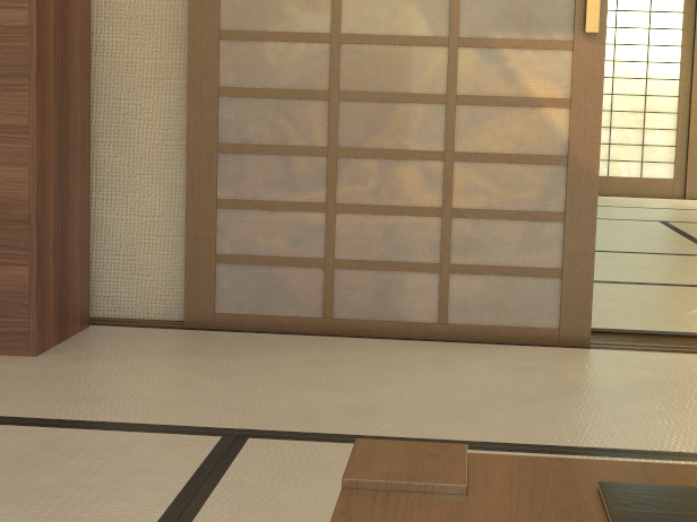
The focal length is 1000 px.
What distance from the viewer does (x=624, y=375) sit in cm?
282

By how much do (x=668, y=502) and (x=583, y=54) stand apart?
7.43 feet

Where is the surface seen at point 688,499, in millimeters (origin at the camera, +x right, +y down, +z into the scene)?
(347, 244, 1019)

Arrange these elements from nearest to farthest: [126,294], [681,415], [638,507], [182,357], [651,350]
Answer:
[638,507], [681,415], [182,357], [651,350], [126,294]

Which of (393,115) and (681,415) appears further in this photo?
(393,115)

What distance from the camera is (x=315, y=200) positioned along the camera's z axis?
3238mm

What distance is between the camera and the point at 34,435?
2.25m

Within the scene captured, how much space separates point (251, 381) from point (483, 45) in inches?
49.8

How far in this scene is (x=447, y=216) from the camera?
10.5 feet

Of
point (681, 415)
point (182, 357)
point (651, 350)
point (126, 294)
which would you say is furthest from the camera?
point (126, 294)

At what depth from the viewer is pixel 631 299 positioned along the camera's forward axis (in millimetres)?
3967

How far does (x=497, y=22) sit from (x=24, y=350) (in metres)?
1.71

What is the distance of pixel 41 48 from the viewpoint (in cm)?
281

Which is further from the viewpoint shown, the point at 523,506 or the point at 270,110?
the point at 270,110

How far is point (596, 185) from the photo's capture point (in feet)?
10.2

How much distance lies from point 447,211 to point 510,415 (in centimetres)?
91

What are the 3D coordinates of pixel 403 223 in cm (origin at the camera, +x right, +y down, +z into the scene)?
(18, -12, 321)

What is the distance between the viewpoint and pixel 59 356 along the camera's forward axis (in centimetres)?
292

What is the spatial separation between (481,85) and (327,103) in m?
0.49

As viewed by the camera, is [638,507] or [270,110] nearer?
[638,507]

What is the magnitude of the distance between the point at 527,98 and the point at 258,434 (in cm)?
143

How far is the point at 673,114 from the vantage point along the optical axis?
8831mm

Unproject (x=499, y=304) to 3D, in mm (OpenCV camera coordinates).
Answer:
(486, 140, 3216)
